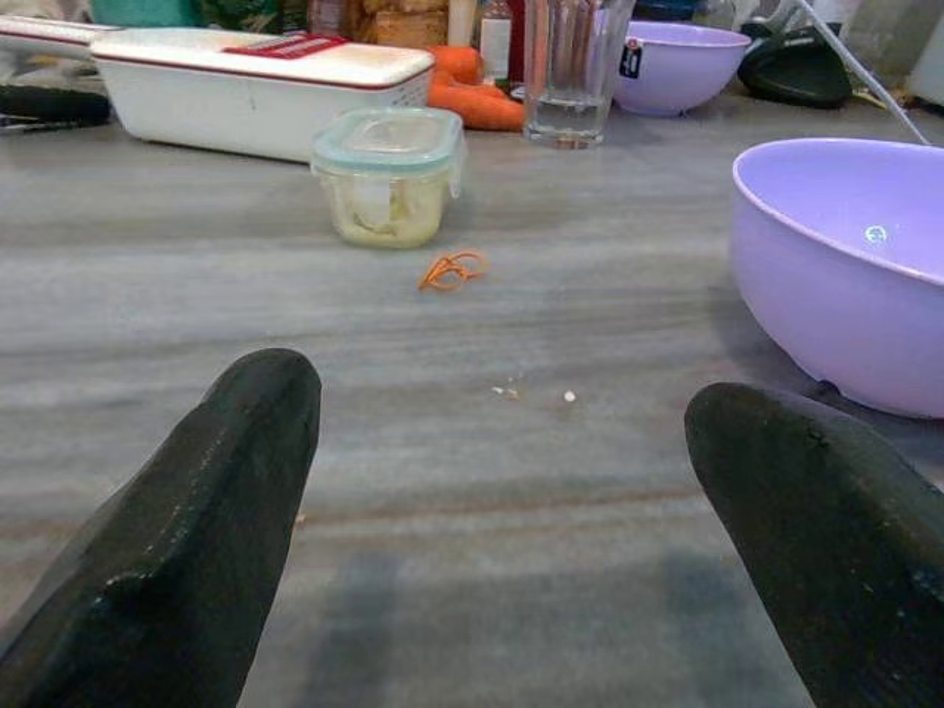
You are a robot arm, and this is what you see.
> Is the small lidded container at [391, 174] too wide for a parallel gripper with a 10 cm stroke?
No.
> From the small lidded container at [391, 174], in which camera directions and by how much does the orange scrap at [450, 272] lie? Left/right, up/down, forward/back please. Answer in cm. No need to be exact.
3 cm right / 4 cm down / 1 cm forward.
